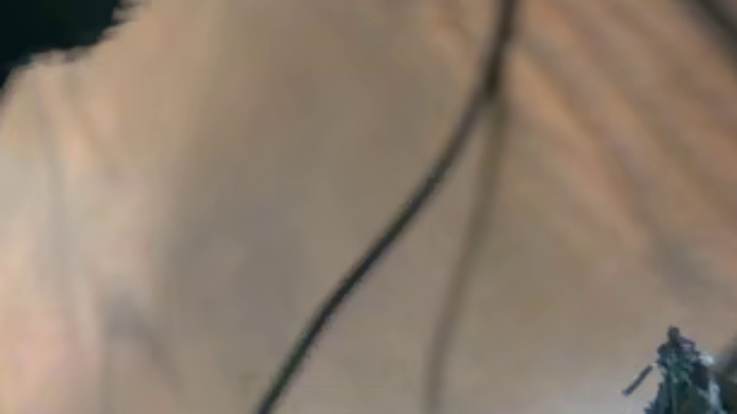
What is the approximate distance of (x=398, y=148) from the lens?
0.29 m

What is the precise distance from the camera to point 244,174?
35.3 cm

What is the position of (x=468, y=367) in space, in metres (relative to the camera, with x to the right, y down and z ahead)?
(0.030, 0.049, 0.245)

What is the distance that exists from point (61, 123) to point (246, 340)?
27.8cm

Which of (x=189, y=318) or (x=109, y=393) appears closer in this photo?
(x=189, y=318)

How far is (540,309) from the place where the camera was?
234 millimetres

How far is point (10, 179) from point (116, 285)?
0.21 m

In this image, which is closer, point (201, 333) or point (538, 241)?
point (538, 241)

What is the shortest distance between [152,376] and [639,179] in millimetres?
241

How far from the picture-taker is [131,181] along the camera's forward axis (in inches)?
16.77

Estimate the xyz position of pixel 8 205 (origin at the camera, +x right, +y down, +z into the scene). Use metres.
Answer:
(-0.261, -0.001, 0.545)

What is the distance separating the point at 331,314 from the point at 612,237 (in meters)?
0.11

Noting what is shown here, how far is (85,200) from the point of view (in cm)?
46.2

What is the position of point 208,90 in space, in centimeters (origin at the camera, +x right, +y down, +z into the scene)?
(-8.3, -6.0, 39.6)

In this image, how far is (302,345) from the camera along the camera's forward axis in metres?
0.30

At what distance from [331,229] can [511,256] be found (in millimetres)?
83

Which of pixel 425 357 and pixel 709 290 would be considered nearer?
pixel 709 290

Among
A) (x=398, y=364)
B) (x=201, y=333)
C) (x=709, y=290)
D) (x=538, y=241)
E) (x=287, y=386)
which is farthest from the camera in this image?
(x=201, y=333)

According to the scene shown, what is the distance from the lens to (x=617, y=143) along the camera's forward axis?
230mm

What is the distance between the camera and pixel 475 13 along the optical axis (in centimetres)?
28.1

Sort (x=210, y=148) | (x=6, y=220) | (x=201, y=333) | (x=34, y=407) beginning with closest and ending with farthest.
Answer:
(x=201, y=333), (x=210, y=148), (x=34, y=407), (x=6, y=220)

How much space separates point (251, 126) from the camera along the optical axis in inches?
14.13

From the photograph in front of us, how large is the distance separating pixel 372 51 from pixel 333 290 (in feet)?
0.32
